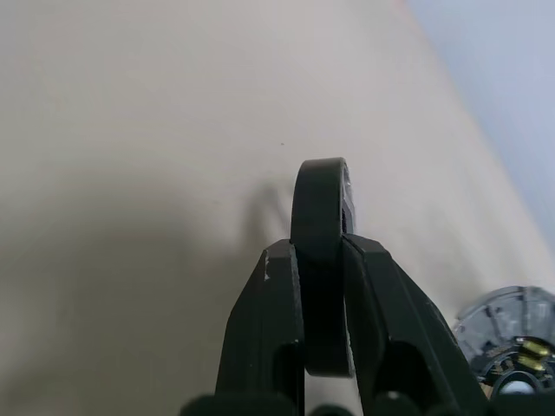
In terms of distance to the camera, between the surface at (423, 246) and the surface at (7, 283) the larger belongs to the surface at (423, 246).
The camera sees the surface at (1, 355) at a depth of 3 inches.
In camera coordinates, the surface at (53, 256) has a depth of 4 inches.
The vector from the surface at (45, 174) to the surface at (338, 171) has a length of 3 inches.
